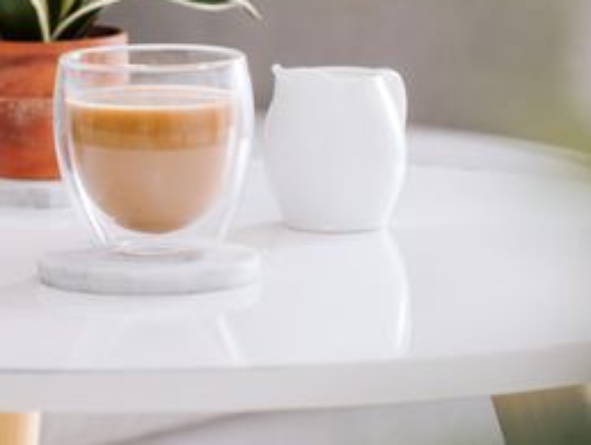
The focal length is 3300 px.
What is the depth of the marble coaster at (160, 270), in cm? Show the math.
Edge pixels: (37, 273), (258, 268)
Real size ~ 9.3 cm
Size in pixels = sqrt((258 - 37)**2 + (273 - 268)**2) = 221 px
Depth = focal length * real size / size in pixels = 3300 * 9.3 / 221 = 138.9 cm
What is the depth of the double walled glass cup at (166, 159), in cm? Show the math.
Edge pixels: (154, 44), (154, 250)
Real size ~ 8.8 cm
Size in pixels = 250 - 44 = 206 px
Depth = focal length * real size / size in pixels = 3300 * 8.8 / 206 = 141.0 cm
